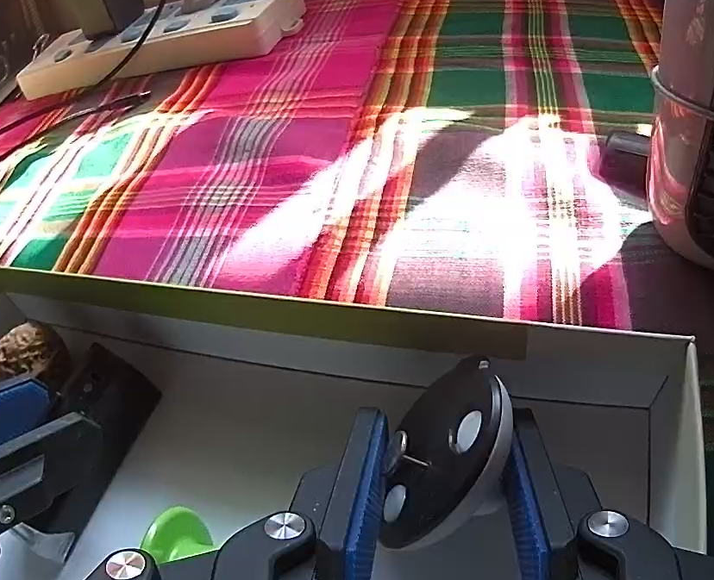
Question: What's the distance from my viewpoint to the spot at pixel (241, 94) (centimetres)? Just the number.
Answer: 27

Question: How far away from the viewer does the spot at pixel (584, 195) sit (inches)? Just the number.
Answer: 7

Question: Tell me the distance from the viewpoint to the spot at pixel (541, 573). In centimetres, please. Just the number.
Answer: 7

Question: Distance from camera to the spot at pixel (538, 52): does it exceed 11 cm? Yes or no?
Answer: yes

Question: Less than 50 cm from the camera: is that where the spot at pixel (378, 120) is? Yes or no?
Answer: yes

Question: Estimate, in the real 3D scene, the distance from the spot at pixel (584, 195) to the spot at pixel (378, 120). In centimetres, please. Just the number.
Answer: 10

